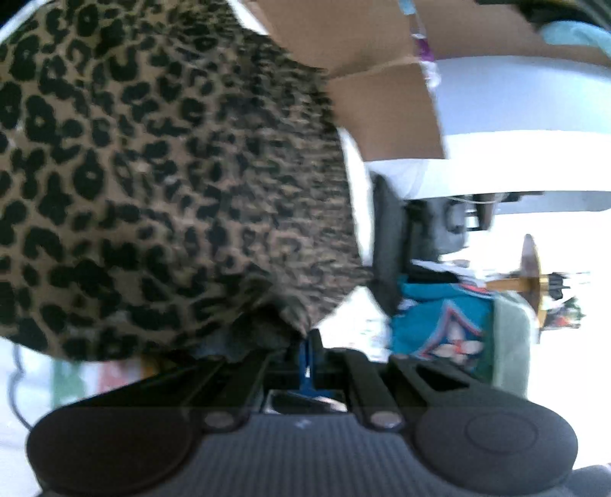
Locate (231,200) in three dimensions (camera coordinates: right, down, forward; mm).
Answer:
(-57, -52, 216)

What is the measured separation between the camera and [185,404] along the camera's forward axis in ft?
0.191

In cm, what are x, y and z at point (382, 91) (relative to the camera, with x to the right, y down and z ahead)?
(12.8, -28.9, 39.3)

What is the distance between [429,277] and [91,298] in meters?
0.695

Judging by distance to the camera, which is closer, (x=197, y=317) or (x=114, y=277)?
(x=114, y=277)

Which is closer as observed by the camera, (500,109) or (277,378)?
(277,378)

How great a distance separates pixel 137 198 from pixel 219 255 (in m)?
0.075

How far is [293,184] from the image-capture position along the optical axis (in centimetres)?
31.9

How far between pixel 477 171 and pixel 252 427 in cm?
68.9

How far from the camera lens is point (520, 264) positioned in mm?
1134

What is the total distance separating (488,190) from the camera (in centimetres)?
59.1

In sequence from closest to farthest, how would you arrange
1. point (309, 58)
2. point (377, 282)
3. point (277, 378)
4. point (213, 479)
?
point (213, 479)
point (277, 378)
point (309, 58)
point (377, 282)

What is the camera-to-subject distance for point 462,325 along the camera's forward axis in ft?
1.878

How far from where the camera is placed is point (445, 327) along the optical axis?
1.945ft

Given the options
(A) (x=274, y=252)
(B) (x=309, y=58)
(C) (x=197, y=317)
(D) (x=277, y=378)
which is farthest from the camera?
(B) (x=309, y=58)

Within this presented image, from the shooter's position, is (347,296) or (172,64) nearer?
(172,64)

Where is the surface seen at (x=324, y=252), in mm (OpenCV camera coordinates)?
(28, -18, 383)

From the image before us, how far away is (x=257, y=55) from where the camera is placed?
0.244 meters

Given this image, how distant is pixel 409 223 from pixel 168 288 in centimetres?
65.5

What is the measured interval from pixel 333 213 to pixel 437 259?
600mm

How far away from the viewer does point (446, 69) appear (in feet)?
1.737

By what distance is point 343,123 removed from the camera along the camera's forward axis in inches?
18.52

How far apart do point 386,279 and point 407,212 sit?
229mm
